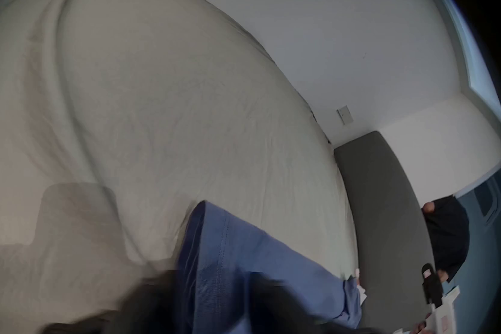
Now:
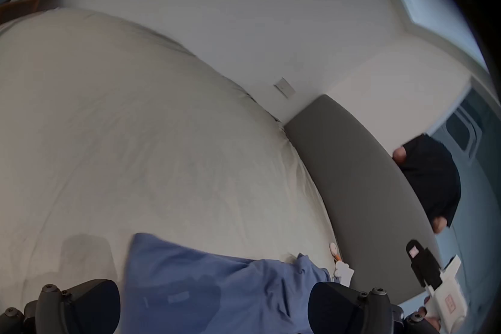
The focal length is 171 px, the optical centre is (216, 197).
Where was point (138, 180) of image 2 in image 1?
[286, 200]
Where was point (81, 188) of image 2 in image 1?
[262, 203]
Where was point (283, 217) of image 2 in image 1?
[337, 241]
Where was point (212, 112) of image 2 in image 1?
[302, 135]
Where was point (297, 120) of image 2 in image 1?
[347, 147]
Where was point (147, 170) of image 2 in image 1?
[289, 192]
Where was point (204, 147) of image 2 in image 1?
[306, 173]
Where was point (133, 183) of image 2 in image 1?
[285, 203]
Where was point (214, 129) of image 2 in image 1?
[306, 155]
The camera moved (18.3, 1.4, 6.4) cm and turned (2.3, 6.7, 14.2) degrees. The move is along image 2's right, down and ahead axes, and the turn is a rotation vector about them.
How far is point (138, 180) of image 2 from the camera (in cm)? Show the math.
Match in image 1: (286, 200)
Lens distortion: too large to triangulate
Depth by eye ≈ 20.9 cm
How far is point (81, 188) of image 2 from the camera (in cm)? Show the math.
Match in image 1: (262, 203)
Lens distortion: too large to triangulate
Depth by eye ≈ 15.1 cm
